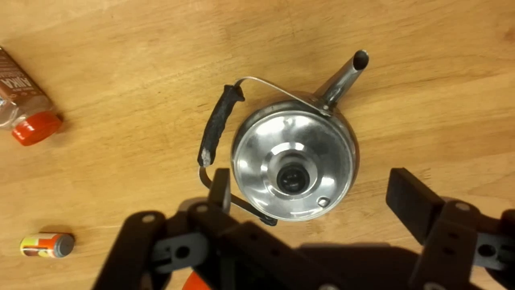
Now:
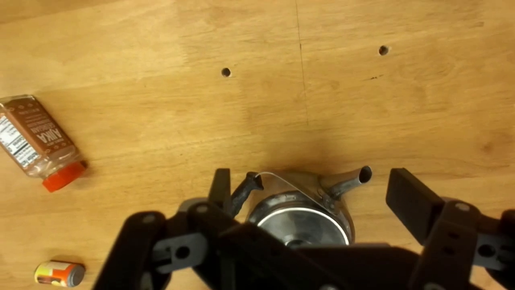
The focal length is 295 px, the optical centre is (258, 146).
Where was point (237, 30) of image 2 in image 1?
out of view
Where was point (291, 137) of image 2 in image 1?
[277, 54]
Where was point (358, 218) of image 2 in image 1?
[364, 144]
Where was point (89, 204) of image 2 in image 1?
[70, 163]
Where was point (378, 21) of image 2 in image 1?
out of view
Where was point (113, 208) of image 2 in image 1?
[95, 165]
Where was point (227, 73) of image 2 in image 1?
out of view
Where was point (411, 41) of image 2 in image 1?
out of view
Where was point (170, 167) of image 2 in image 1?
[149, 109]
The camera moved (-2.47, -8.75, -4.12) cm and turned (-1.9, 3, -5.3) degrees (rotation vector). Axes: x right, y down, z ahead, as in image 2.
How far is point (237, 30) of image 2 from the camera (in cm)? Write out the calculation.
Same point in image 1: out of view, so can't triangulate
Depth by eye ≈ 29.7 cm
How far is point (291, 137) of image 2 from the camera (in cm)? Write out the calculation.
Same point in image 1: (277, 54)
Lens distortion: small
With the camera's turn undone = (277, 54) rotated by (1.9, -3, 5.3) degrees = (271, 45)
Disparity in y = 45 - 137 = -92 px
Pixels from centre = 45 - 146 = -101 px
Depth = (focal length * move down - pixels from centre * move ahead) / disparity = (295 * (-8.75) - (-101) * (-4.12)) / (-92) = (-2581.25 - 416.12) / (-92) = -2997.37 / (-92) = 32.6 cm
